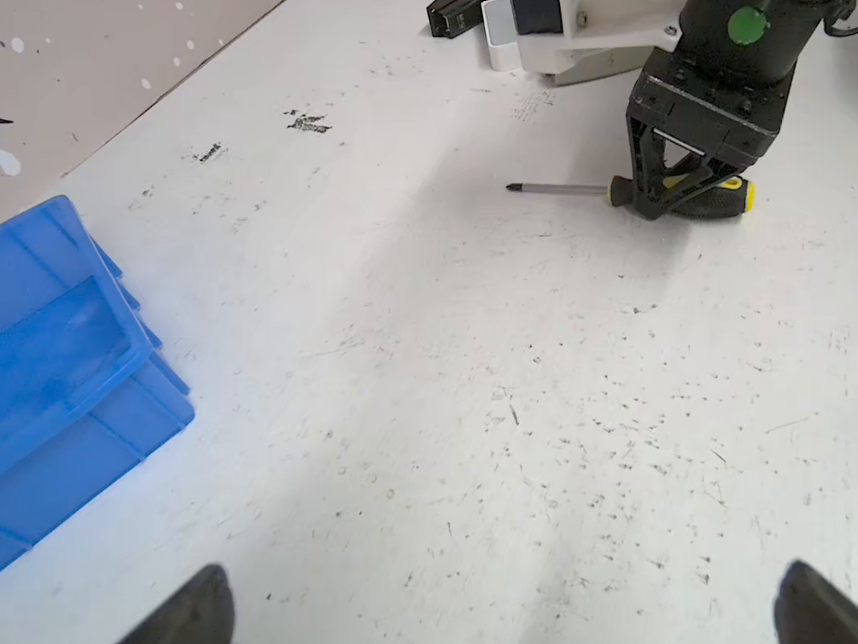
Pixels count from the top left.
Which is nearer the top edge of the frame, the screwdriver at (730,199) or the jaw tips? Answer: the screwdriver at (730,199)
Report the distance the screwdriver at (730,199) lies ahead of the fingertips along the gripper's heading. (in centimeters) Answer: about 23.8 centimeters
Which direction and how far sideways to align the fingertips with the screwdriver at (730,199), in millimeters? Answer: 135 millimeters to the right
